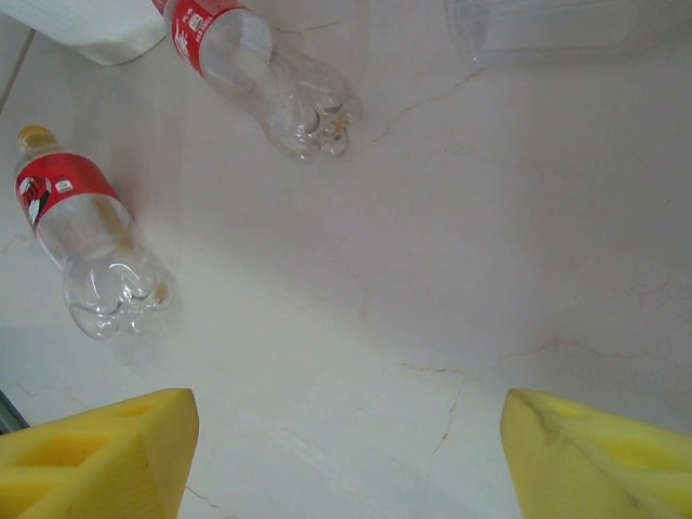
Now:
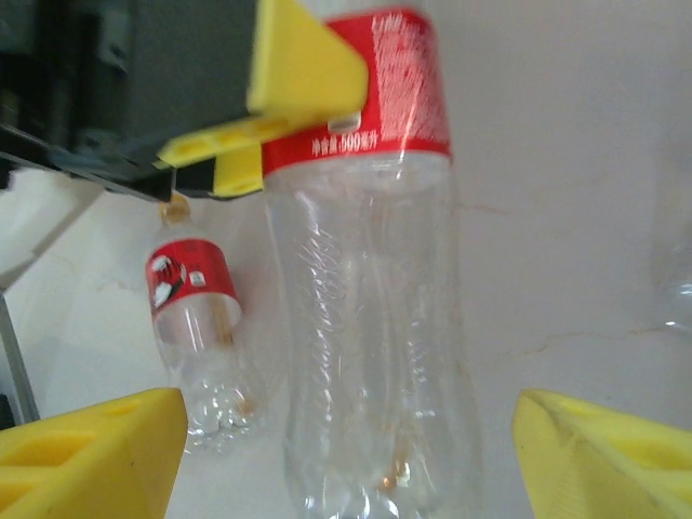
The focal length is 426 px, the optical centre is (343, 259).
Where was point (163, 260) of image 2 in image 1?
[27, 181]
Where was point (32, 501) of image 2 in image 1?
on the gripper
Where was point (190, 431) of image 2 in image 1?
[94, 316]
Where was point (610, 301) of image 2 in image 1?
[435, 66]
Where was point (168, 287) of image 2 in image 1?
[37, 202]
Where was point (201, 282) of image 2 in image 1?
[68, 188]
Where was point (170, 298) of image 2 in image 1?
[41, 211]
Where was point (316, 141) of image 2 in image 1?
out of view
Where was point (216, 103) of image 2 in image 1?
out of view
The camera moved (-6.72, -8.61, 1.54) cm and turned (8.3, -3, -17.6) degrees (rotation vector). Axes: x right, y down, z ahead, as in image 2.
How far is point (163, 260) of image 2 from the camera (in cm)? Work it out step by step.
In image 1: (27, 181)
Lens distortion: small
Without the rotation = (27, 181) rotated by (-8.3, 3, 17.6) degrees = (95, 162)
Shift in y = 162 - 260 = -98 px
Pixels from centre = 162 - 259 = -97 px
Depth = (focal length · move down - pixels from centre · move ahead) / shift = (426 · (-8.61) - (-97) · 1.54) / (-98) = (-3667.86 - (-149.38)) / (-98) = -3518.48 / (-98) = 35.9 cm
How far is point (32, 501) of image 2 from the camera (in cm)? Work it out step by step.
In image 1: it moves with the camera, so can't triangulate
Depth ≈ 5.4 cm
